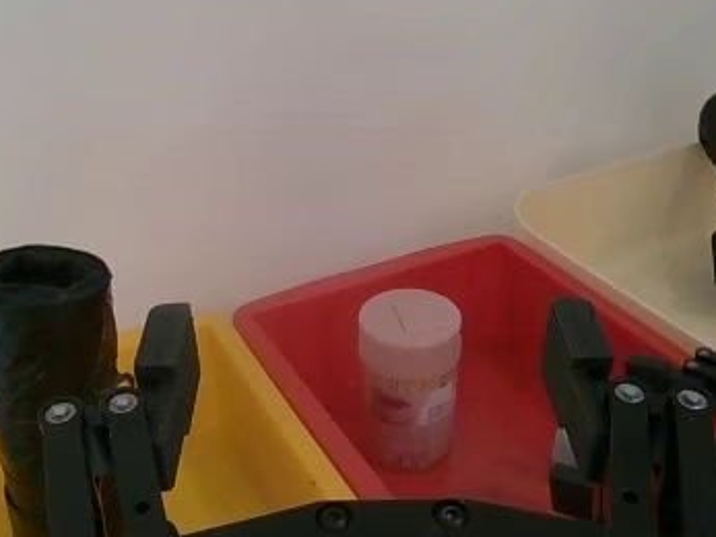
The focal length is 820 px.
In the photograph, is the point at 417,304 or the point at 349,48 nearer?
the point at 417,304

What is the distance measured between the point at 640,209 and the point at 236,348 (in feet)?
1.208

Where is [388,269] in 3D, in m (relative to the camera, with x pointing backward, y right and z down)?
(-0.482, 0.018, 0.000)

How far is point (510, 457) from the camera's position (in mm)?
442

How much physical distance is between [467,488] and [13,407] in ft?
0.768

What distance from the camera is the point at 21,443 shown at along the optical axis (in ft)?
0.946

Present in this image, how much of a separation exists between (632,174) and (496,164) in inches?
4.12

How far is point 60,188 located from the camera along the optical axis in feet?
1.451

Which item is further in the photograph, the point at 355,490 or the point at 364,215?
the point at 364,215

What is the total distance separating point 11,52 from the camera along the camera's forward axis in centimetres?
39.9

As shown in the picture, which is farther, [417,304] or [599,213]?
[599,213]

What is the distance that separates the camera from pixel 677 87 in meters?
0.641

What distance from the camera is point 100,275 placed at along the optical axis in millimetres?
285

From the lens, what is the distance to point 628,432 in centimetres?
14.6

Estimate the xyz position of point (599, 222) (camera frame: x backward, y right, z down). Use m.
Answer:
(-0.609, 0.180, -0.035)

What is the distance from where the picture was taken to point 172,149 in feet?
1.530

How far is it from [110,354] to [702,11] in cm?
52.3
